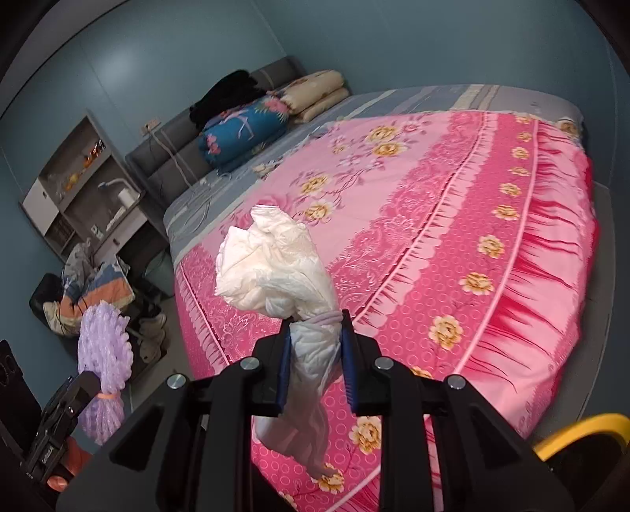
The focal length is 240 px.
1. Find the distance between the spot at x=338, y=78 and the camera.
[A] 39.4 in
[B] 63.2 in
[B]
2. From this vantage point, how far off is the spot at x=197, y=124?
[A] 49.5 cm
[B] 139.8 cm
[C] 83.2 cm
[B]
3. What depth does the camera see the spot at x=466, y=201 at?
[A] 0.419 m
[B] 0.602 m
[A]
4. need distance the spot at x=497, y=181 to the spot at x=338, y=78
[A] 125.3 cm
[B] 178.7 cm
[B]
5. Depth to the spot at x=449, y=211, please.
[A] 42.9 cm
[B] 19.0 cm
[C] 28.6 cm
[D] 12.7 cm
[A]
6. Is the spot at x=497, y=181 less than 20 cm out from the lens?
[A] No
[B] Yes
[A]
